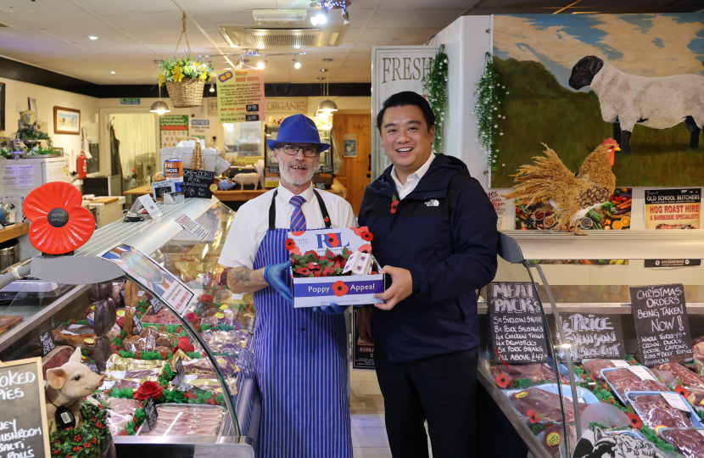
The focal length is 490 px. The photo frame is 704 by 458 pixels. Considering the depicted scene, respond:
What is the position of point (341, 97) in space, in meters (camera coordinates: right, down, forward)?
(-0.26, -3.26, 12.02)

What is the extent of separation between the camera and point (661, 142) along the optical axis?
13.8 feet

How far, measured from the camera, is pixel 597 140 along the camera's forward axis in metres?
4.25

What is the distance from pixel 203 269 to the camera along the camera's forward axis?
2592mm

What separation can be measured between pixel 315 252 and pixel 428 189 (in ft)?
1.67

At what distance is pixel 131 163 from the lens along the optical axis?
13.9 m

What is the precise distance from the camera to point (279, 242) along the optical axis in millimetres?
1968

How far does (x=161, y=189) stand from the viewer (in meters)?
3.11

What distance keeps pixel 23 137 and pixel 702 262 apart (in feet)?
31.3

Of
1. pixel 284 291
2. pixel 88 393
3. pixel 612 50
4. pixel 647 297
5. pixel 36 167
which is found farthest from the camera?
pixel 36 167

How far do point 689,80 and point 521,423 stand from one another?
3787mm

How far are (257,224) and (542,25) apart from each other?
3384 mm

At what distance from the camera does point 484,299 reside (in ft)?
7.29

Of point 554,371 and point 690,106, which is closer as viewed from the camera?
point 554,371

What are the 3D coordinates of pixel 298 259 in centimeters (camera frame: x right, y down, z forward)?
(-18, 10, 163)

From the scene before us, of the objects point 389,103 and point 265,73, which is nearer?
point 389,103

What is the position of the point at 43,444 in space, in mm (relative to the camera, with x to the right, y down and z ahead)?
(-715, 500, 1127)

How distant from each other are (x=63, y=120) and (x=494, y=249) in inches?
440

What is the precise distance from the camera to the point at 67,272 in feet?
4.36

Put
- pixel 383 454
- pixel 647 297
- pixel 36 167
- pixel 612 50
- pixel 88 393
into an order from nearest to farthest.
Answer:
pixel 88 393
pixel 647 297
pixel 383 454
pixel 612 50
pixel 36 167

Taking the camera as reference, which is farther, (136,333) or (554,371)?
(136,333)

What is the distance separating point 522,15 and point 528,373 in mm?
3268

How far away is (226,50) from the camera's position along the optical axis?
25.2 ft
